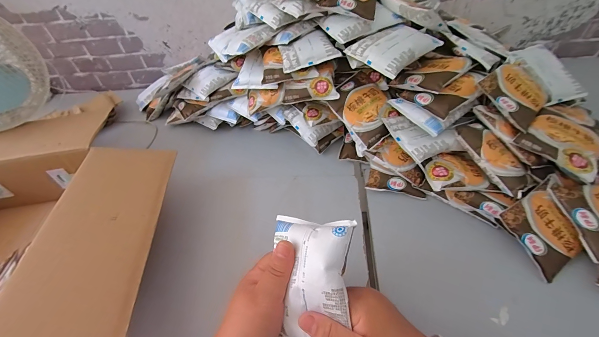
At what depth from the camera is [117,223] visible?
348 millimetres

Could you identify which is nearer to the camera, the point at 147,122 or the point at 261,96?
the point at 261,96

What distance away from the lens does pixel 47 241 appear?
12.47 inches

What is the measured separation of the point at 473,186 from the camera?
1.263 feet

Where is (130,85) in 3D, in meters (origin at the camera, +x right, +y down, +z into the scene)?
(-0.538, -0.265, 0.849)

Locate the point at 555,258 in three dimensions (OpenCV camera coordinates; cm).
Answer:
(32.7, 11.6, 34.1)

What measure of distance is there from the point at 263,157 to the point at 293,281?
0.38 metres

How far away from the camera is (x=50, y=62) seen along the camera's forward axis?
802 millimetres

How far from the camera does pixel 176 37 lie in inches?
29.12

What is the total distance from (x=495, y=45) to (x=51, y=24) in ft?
3.49

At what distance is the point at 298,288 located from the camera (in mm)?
255

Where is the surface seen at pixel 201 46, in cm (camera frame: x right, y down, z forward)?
(-27.7, -34.3, 75.3)

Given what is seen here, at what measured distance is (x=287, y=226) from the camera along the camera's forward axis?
0.29 m

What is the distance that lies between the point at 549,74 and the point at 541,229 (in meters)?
0.30

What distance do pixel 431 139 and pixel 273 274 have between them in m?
0.31

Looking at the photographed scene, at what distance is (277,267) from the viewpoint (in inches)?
10.28

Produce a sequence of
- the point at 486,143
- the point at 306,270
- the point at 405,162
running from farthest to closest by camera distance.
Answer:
the point at 405,162 > the point at 486,143 > the point at 306,270

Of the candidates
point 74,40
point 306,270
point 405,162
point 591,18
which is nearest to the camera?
point 306,270

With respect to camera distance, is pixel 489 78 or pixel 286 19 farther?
pixel 286 19

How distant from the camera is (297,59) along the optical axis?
44.6 centimetres

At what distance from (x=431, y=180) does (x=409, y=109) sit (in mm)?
126

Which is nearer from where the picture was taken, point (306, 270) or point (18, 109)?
point (306, 270)

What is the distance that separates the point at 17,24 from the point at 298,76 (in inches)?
33.47
